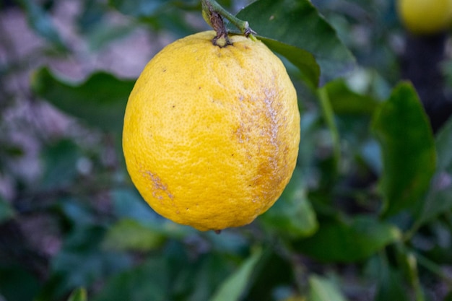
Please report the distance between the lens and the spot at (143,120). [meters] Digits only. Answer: 0.264
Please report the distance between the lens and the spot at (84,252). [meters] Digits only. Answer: 0.457
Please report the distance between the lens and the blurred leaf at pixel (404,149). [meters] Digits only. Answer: 0.379
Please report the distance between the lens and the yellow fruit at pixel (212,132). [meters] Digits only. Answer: 0.258
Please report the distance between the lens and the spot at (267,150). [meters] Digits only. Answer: 0.264
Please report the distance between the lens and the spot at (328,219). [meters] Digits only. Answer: 0.418
